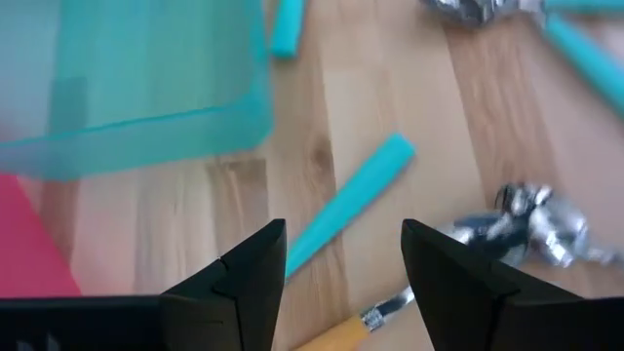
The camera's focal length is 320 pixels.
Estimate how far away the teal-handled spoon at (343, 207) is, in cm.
19.2
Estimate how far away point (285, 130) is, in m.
0.21
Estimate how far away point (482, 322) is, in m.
0.06
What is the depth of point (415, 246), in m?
0.09
